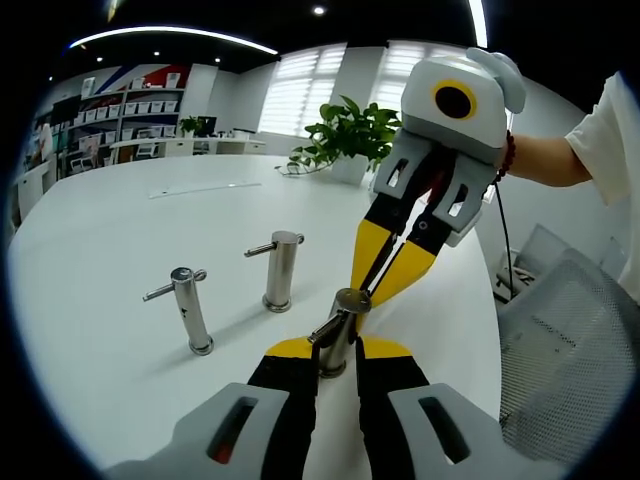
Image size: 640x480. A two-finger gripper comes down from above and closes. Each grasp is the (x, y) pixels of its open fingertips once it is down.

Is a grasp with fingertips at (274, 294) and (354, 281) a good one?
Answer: No

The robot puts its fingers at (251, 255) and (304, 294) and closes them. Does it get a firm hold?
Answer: Yes

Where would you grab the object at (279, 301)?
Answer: [[224, 281], [309, 272]]

